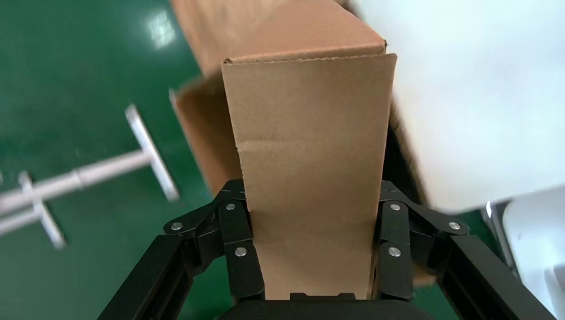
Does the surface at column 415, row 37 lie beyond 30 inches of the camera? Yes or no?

No

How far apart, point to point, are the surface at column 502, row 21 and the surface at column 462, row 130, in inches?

About 6.7 inches

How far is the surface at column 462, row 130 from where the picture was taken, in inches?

About 19.3 inches

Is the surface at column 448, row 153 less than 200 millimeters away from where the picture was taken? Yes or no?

No

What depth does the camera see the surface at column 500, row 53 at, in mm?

About 440 millimeters

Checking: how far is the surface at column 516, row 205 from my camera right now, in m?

About 0.869 meters

